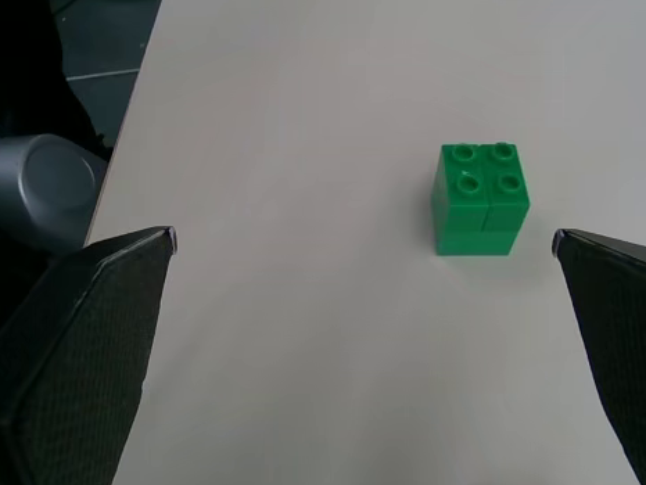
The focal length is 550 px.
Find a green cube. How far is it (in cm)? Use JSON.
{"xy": [480, 193], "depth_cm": 19.0}
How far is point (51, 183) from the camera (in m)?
0.401
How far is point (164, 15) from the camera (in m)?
0.335
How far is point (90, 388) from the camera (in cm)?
6.7
